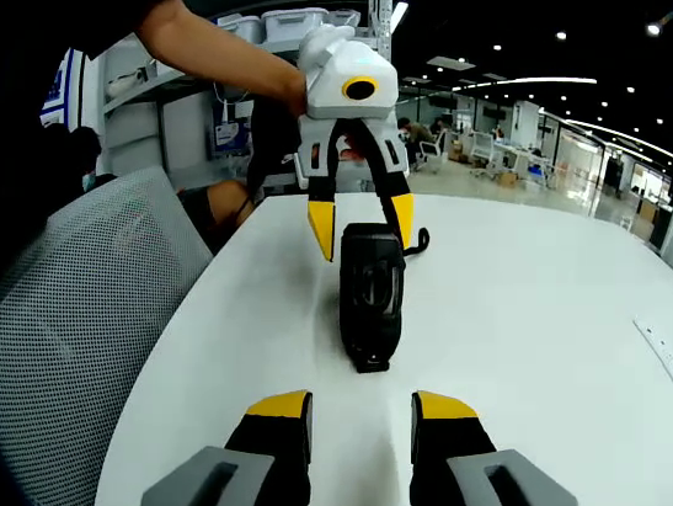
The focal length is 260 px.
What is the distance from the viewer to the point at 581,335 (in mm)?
170

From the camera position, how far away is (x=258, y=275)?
29.0cm

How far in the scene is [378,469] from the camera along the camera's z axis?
0.109 metres

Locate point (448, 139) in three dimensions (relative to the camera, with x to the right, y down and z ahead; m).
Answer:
(2.083, -2.203, 4.319)

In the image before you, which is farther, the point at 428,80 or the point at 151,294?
the point at 428,80

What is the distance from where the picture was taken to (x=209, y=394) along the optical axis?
0.154 metres

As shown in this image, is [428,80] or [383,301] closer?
[383,301]

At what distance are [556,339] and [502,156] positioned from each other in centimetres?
437.1

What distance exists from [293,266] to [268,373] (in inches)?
5.88

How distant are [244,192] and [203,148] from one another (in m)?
1.743

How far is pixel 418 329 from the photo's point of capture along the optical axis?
0.207 meters

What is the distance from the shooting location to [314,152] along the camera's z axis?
0.718 feet

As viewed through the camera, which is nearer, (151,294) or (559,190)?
(151,294)

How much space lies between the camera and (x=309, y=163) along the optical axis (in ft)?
0.713

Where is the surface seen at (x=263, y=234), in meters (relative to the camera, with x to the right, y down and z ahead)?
(-0.110, -0.028, 0.384)

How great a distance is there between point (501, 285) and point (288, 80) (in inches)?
13.05

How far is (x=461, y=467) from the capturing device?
0.045 metres

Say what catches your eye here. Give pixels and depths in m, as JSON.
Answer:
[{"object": "tape measure", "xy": [373, 292], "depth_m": 0.167}]
